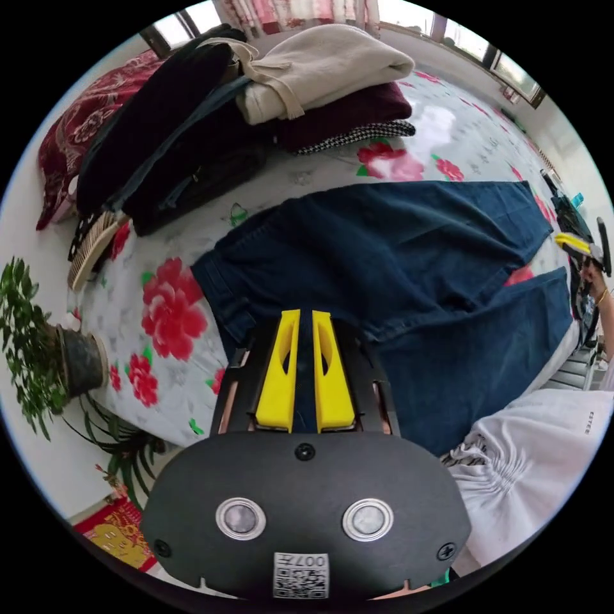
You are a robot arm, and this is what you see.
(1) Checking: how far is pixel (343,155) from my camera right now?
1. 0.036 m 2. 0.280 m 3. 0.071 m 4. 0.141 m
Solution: 2.
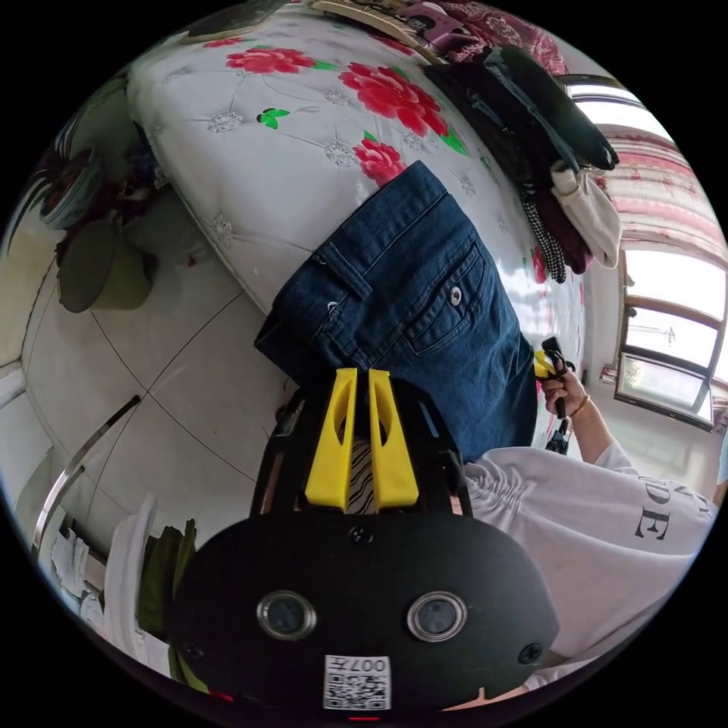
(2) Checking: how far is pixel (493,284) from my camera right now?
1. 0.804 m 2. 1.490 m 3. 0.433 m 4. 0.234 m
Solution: 4.
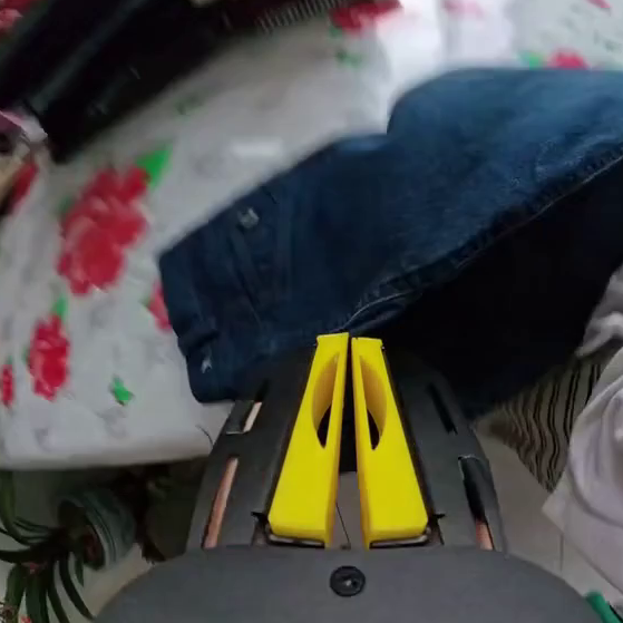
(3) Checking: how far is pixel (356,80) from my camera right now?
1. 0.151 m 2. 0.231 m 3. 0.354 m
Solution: 3.
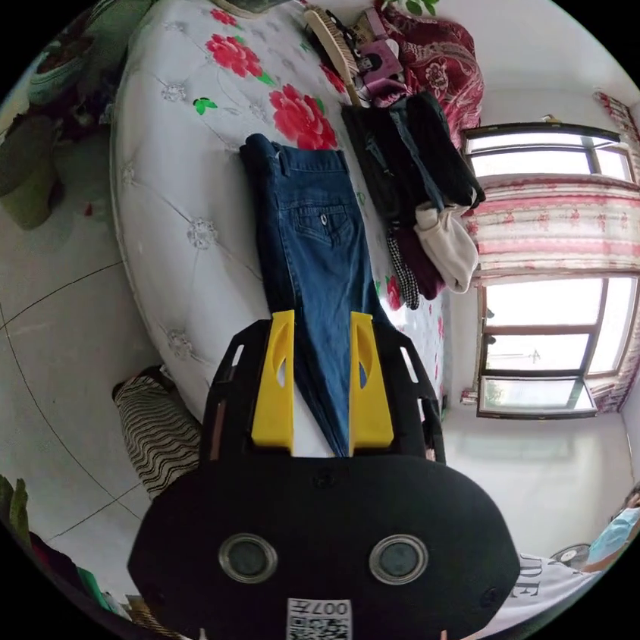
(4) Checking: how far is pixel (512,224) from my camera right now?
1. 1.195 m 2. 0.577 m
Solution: 1.
